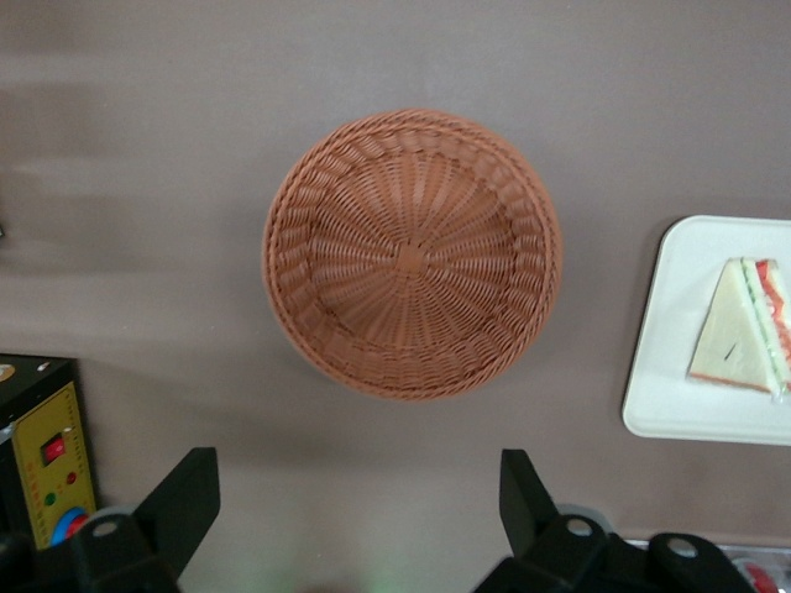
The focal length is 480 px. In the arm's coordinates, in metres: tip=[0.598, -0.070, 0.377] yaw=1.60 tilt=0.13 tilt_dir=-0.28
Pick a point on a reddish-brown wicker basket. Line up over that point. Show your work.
Reddish-brown wicker basket: pixel (412, 255)
Where the gripper would land: (399, 253)
Offset right in the image: about 0.014 m
Offset up in the image: about -0.001 m
Image right, in the arm's axes = (cos(yaw), sin(yaw)) = (cos(1.60), sin(1.60)) = (-0.029, 1.000)
Image up, in the arm's axes = (-sin(yaw), cos(yaw)) = (-1.000, -0.029)
Move = offset right * image right + offset up * image up = 0.014 * (-0.029, 1.000) + (-0.001) * (-1.000, -0.029) = (0.001, 0.014) m
New position = tip + move = (0.598, -0.070) + (0.001, 0.014) = (0.599, -0.056) m
Distance to move = sqrt(0.001^2 + 0.014^2) = 0.014 m
Lined up to begin with (within 0.02 m)? 0.014 < 0.02, so yes
